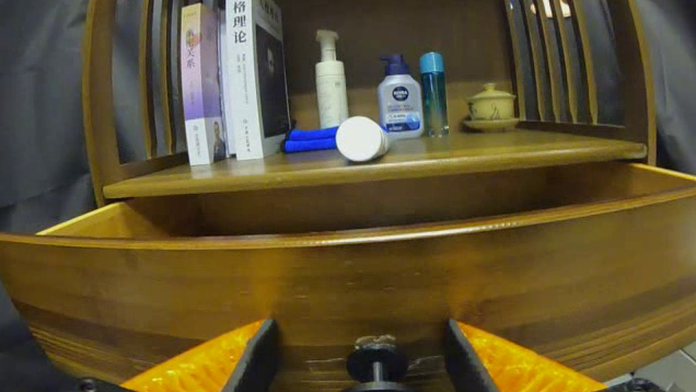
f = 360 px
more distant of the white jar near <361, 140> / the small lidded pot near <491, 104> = The small lidded pot
